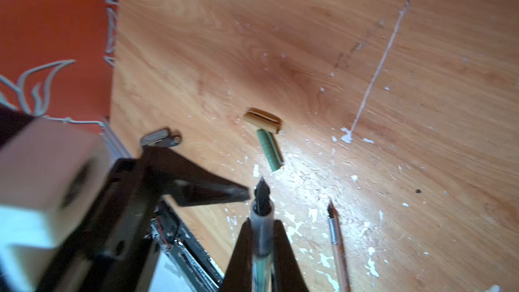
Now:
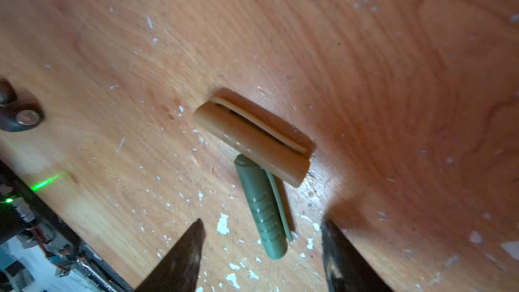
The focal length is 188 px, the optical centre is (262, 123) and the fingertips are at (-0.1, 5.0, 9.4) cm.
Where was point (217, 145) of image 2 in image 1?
[251, 129]
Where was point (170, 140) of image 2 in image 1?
[234, 133]
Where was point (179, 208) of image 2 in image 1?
[237, 169]
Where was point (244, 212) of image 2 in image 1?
[263, 159]
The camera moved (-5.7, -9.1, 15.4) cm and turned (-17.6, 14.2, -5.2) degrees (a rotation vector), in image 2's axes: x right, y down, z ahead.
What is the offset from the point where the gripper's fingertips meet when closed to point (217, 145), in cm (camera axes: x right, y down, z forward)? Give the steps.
Same point in image 1: (251, 129)
Lens distortion: small
Without the rotation = (251, 129) rotated by (17.6, -14.2, 5.2) degrees = (203, 65)
Disparity in y = 65 - 145 = -80 px
Pixels from centre = 65 - 123 = -58 px
Depth = (focal length * move down - pixels from centre * move ahead) / disparity = (188 * (-9.1) - (-58) * 15.4) / (-80) = (-1710.8 - (-893.2)) / (-80) = -817.6 / (-80) = 10.2 cm
Right of the camera = (x - centre x) * depth / focal length = (217 - 262) * 10.2 / 188 = -2.4 cm
Down from the camera = (y - centre y) * depth / focal length = (145 - 123) * 10.2 / 188 = 1.2 cm
From the fingertips = (right, down, depth) - fingertips = (-2.4, 1.2, 10.2) - (-0.1, 5.0, 9.4) = (-2.3, -3.8, 0.8) cm
Would the fingertips close on that exact spot? no
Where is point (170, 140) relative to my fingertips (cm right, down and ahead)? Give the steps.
Same point in image 1: (234, 133)
Lens distortion: small
Without the rotation = (234, 133) rotated by (17.6, -14.2, 5.2) degrees = (183, 67)
Disparity in y = 67 - 140 = -73 px
Pixels from centre = 67 - 123 = -56 px
Depth = (focal length * move down - pixels from centre * move ahead) / disparity = (188 * (-9.1) - (-56) * 15.4) / (-73) = (-1710.8 - (-862.4)) / (-73) = -848.4 / (-73) = 11.6 cm
Right of the camera = (x - centre x) * depth / focal length = (170 - 262) * 11.6 / 188 = -5.7 cm
Down from the camera = (y - centre y) * depth / focal length = (140 - 123) * 11.6 / 188 = 1.0 cm
From the fingertips = (right, down, depth) - fingertips = (-5.7, 1.0, 11.6) - (-0.1, 5.0, 9.4) = (-5.6, -4.0, 2.2) cm
Would the fingertips close on that exact spot? no
